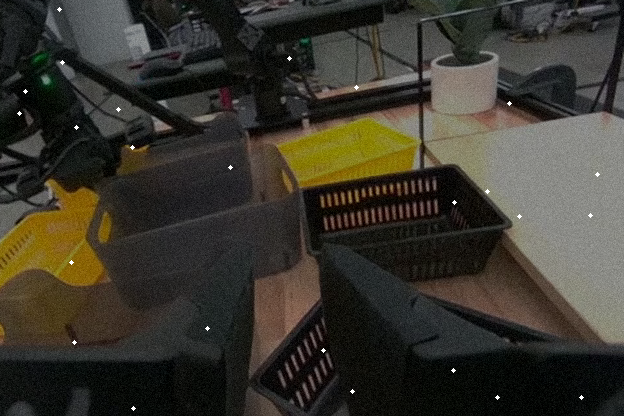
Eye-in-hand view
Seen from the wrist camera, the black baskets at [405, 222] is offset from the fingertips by 142 mm to the right.
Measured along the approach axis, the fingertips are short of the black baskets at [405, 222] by 291 mm.
